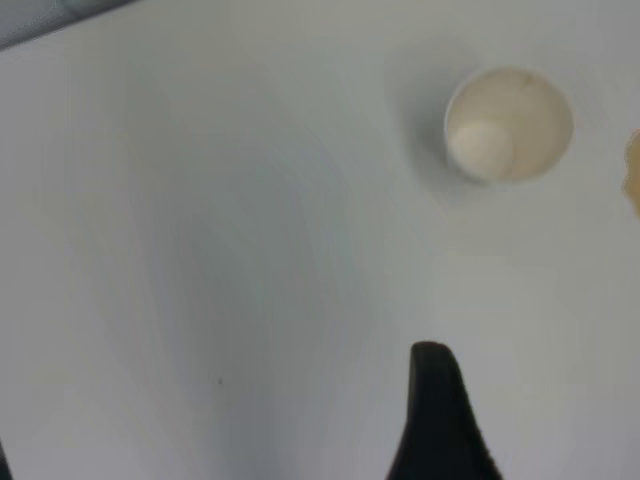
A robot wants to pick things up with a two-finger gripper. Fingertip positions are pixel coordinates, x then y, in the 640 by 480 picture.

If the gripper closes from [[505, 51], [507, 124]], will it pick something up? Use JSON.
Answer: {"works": true}

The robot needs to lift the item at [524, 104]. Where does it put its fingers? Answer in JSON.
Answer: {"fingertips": [[487, 119], [488, 51]]}

